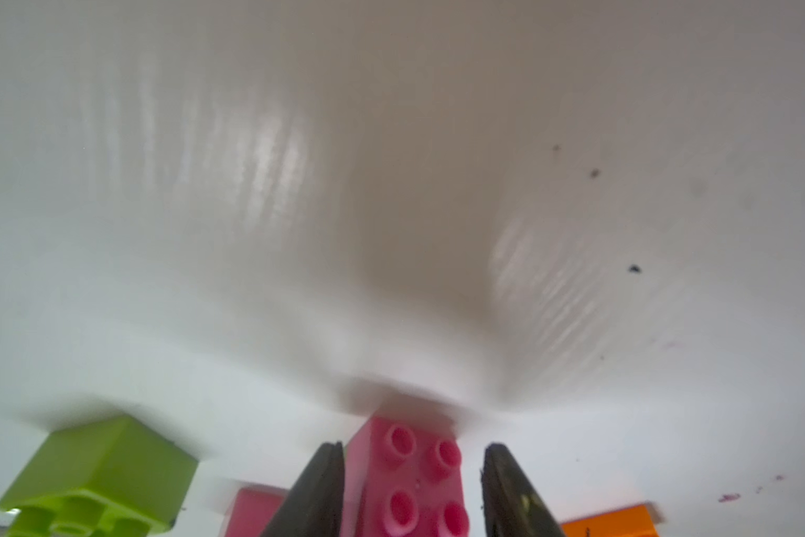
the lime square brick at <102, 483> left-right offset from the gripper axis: Left by 7.9 centimeters.
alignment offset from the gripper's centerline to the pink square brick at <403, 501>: Left by 0.2 centimeters / down by 0.0 centimeters.
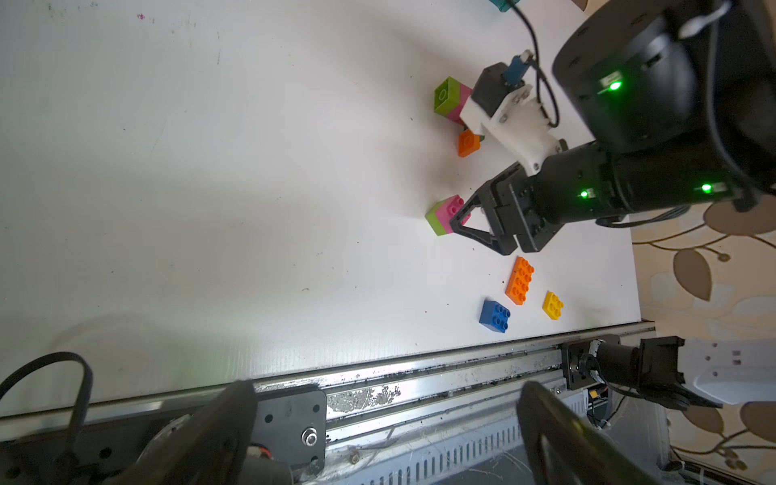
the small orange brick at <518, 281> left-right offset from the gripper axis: Right by 20.0 centimeters.
